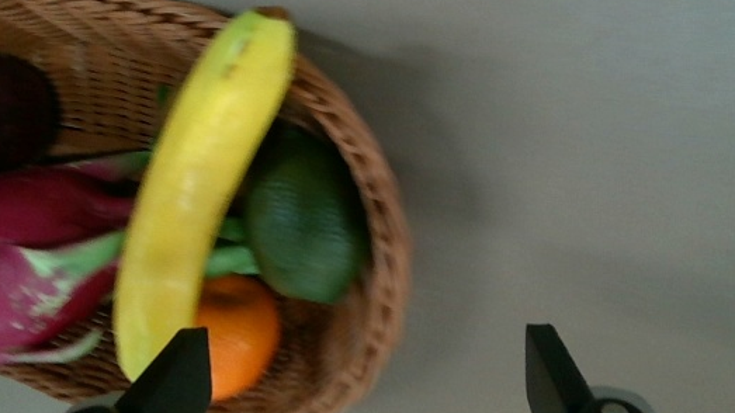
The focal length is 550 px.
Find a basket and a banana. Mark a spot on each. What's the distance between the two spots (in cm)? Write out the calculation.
Basket: pixel (108, 44), depth ≈ 32.5 cm
Banana: pixel (233, 90), depth ≈ 22.8 cm
Difference across the image ≈ 11.2 cm
Depth difference = 32.5 - 22.8 = 9.7 cm
Total distance = sqrt(difference across the image^2 + depth difference^2) = sqrt(11.2^2 + 9.7^2) = 14.8 cm
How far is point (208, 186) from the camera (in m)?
0.248
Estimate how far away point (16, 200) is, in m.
0.279
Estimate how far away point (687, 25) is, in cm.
28.1
